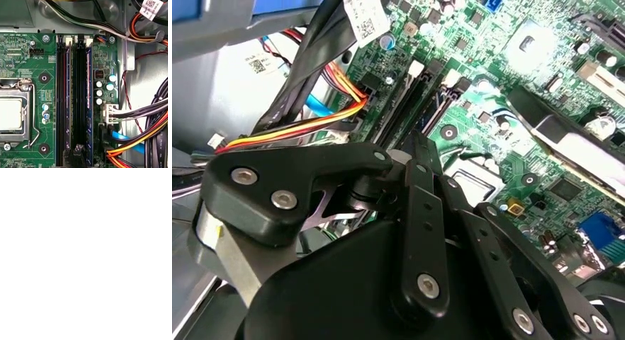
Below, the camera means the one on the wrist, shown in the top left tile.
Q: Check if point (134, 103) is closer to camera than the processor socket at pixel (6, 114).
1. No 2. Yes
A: 1
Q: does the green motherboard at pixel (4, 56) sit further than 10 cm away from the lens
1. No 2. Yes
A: 2
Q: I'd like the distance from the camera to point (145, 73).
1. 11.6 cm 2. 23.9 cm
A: 2
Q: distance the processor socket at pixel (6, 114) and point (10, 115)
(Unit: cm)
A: 0.4 cm
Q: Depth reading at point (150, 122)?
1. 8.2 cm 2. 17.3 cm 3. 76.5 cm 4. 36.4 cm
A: 2
